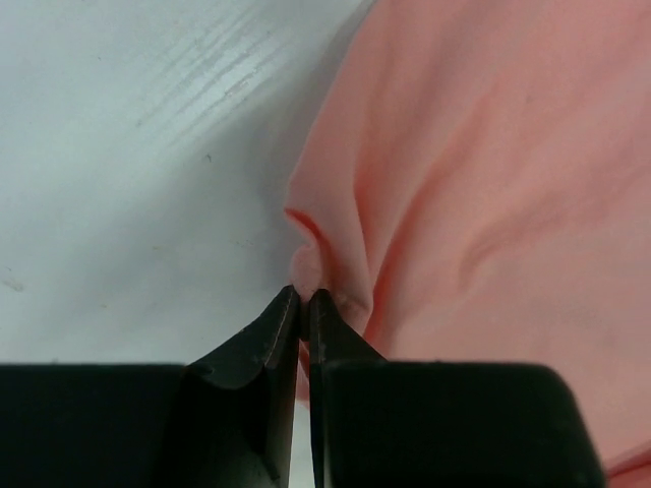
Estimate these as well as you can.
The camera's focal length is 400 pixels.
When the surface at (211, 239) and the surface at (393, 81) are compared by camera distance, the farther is the surface at (211, 239).
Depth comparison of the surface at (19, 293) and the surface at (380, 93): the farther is the surface at (19, 293).
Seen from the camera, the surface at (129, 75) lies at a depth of 11.9 centimetres.
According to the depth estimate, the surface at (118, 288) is 15.3 centimetres from the camera.
